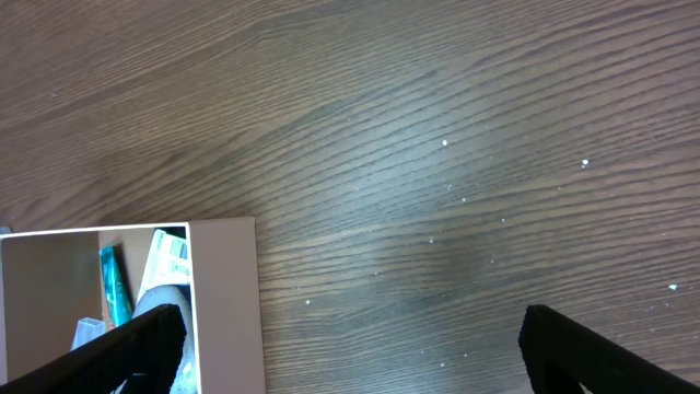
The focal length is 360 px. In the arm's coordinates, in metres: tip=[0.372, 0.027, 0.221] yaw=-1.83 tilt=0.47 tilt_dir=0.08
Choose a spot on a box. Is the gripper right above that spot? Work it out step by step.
Box: pixel (51, 291)
Spot straight below the gripper: (390, 238)
Offset right in the picture ≈ -0.327 m
Offset up in the picture ≈ -0.058 m
Picture right, in the arm's axes = (cos(yaw), sin(yaw)) = (cos(-1.83), sin(-1.83)) = (-0.256, -0.967)
Picture up, in the arm's axes = (-sin(yaw), cos(yaw)) = (0.967, -0.256)
Move = offset right * picture right + offset up * picture up = -0.327 * (-0.256, -0.967) + (-0.058) * (0.967, -0.256) = (0.028, 0.331) m
New position = tip + move = (0.372, 0.027) + (0.028, 0.331) = (0.400, 0.358) m
Distance to move = sqrt(0.028^2 + 0.331^2) = 0.332 m
Lined up (within 0.02 m)? 0.332 >= 0.02, so no
